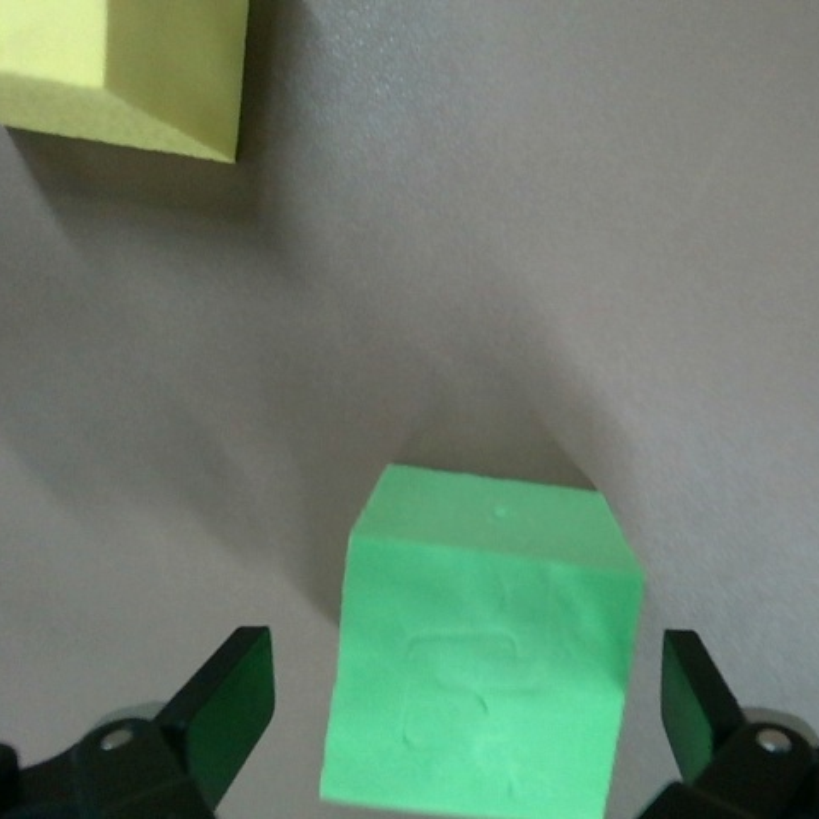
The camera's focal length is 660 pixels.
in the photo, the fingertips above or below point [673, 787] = above
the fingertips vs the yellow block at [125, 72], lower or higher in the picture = lower
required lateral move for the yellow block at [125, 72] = left
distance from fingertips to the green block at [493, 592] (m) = 0.042
